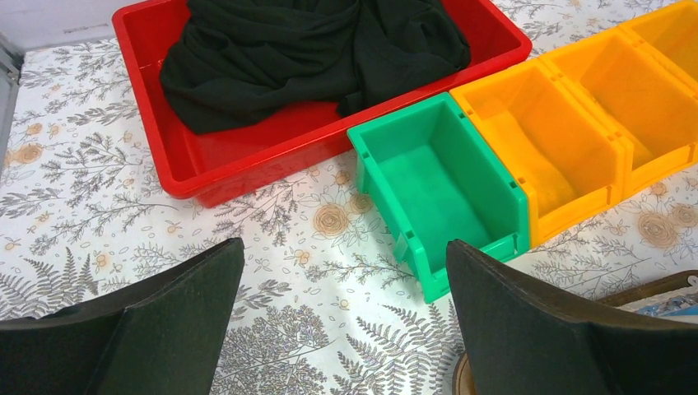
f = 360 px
From the wrist camera, does the yellow bin seen at (560, 152) show up left or right of the gripper?
Answer:
Right.
What distance is the yellow bin seen at (560, 152) from the camera at, in centimeters?
Answer:
About 40.9 centimeters.
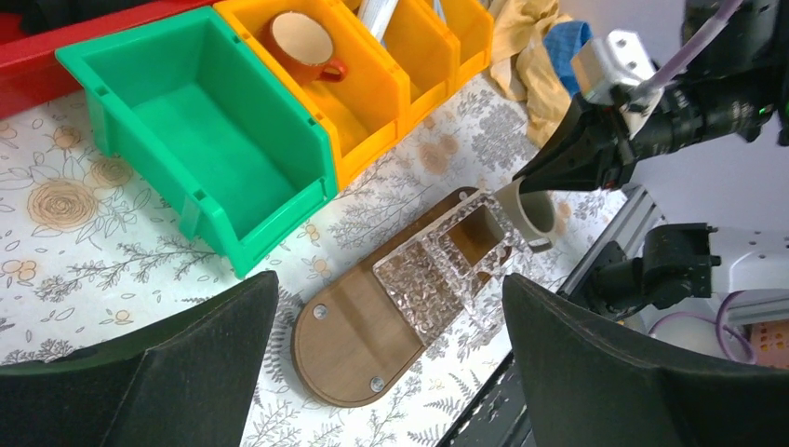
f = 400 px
From the wrist camera, does the orange cup seen at (297, 41) show up left or right of the gripper?
Answer:
Left.
What distance is the orange cup seen at (297, 41) from the camera at, in centimeters?
Answer:
About 38.2 centimeters.
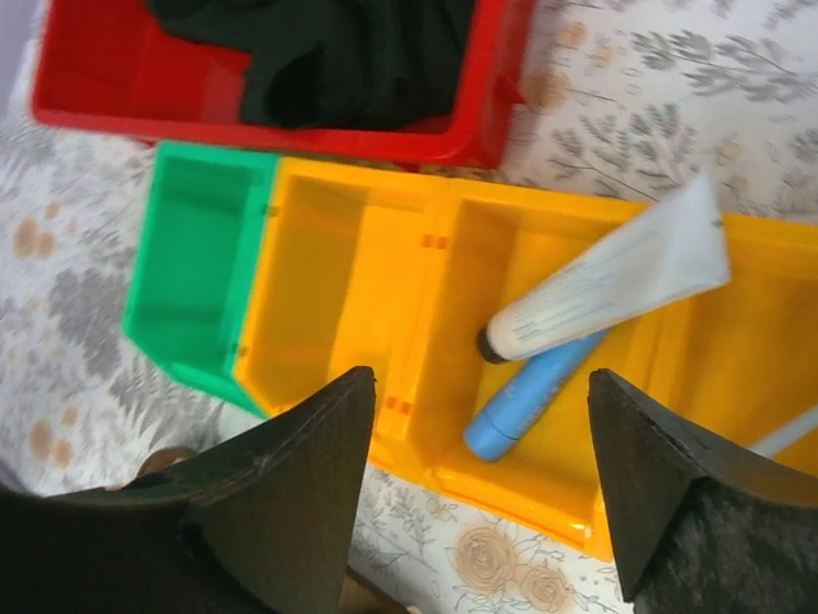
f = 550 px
From the wrist camera, does the silvery-white toothpaste tube seen at (656, 261) show up left or right of the gripper?
Answer:
Right.
What distance is the silvery-white toothpaste tube seen at (656, 261) from the camera at, in centimeters?
Answer:
About 22.1 centimeters.
